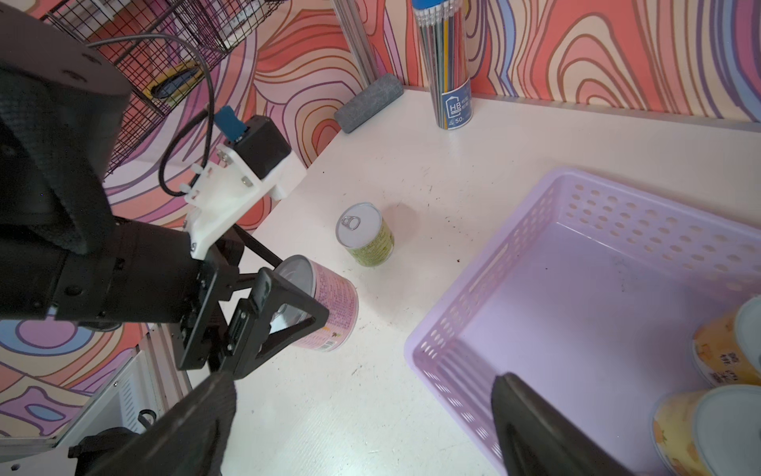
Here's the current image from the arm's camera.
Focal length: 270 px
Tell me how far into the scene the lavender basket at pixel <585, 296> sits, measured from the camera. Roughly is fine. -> Roughly 29 centimetres.
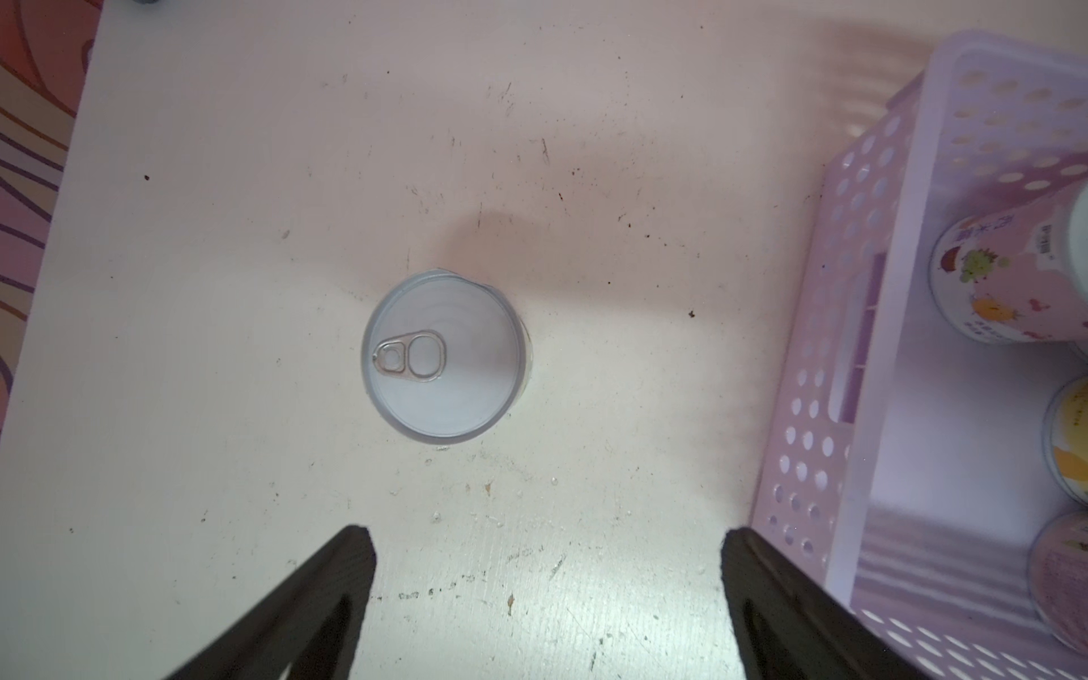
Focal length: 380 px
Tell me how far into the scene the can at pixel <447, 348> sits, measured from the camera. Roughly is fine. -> Roughly 17 centimetres.
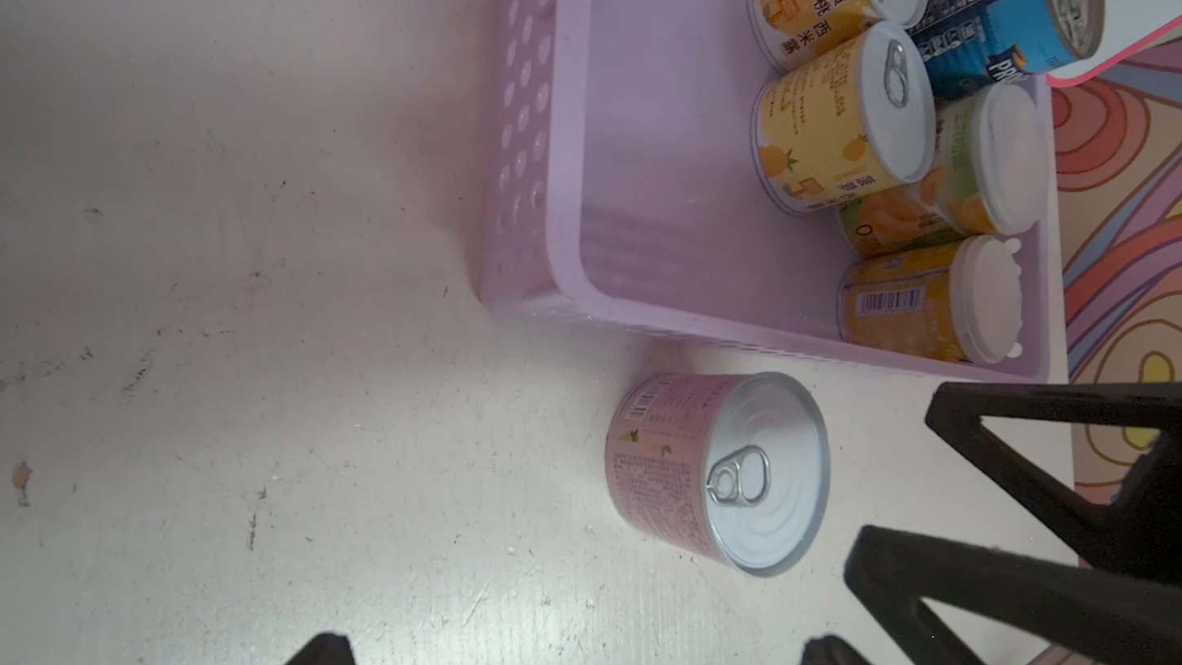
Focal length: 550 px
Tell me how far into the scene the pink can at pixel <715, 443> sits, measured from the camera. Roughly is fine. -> Roughly 20 centimetres.
